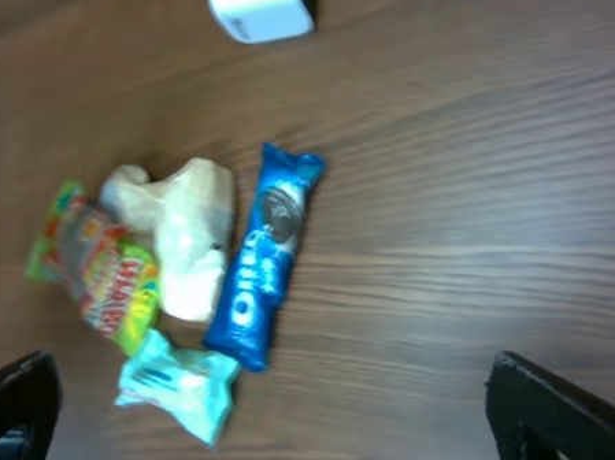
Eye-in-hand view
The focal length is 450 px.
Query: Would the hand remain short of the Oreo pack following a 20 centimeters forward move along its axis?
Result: Yes.
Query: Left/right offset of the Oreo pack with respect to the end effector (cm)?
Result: 0.4 centimeters to the left.
